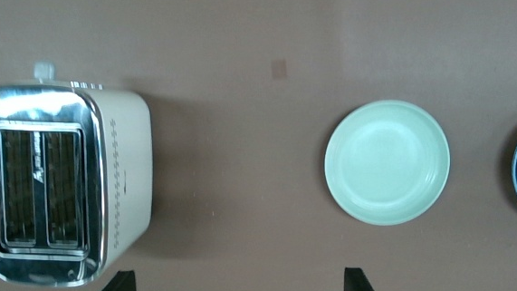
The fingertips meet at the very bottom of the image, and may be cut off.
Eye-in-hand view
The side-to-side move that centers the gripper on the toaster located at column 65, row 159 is 9 in to the left.
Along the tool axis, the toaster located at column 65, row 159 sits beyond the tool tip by 11 in.
